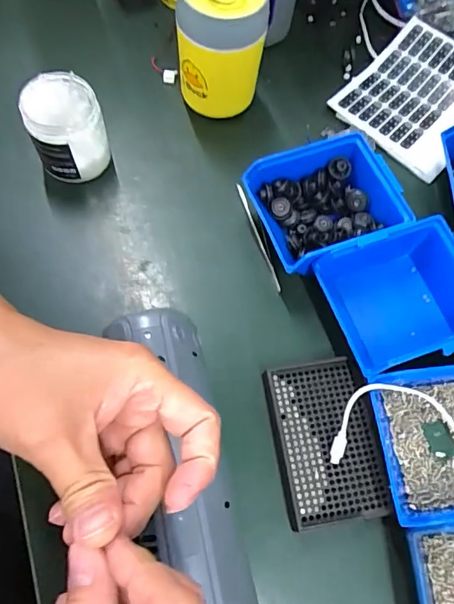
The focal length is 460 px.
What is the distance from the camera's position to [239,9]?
45.2 centimetres

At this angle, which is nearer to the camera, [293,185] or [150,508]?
[150,508]

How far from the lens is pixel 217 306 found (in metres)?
0.464

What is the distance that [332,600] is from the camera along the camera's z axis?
375mm

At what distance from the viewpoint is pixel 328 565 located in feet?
1.257

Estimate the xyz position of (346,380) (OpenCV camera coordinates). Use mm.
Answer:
(110, 73, 426)

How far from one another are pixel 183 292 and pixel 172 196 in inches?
4.77

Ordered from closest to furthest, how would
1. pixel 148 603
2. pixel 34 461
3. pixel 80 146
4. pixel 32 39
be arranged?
pixel 148 603
pixel 34 461
pixel 80 146
pixel 32 39

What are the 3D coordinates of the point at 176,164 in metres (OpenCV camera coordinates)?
(-0.060, -0.163, 0.547)

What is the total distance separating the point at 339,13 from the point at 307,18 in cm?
6.4

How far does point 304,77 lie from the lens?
23.54 inches

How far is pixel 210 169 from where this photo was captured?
542 millimetres

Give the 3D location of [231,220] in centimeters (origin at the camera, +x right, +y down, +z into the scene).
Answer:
(0.4, -8.9, 50.0)

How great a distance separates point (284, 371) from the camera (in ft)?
1.387

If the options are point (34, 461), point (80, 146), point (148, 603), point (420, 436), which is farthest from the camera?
point (80, 146)

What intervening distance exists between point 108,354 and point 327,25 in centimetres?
60.5

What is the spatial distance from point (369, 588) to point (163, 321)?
0.277 meters

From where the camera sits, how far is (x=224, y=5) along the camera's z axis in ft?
1.459

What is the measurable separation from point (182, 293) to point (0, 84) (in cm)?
44.1

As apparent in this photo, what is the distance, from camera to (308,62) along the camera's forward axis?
61.1cm

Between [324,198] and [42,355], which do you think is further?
[324,198]

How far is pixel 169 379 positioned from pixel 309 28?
0.586 meters

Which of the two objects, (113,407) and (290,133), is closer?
(113,407)
